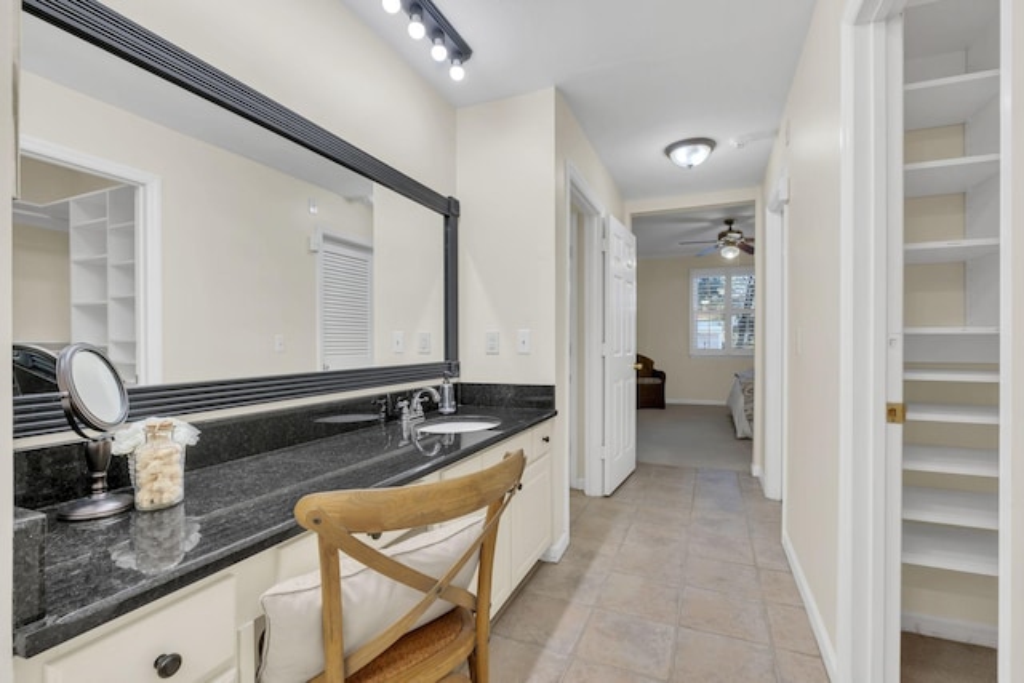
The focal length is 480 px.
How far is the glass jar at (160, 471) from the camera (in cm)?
101.5
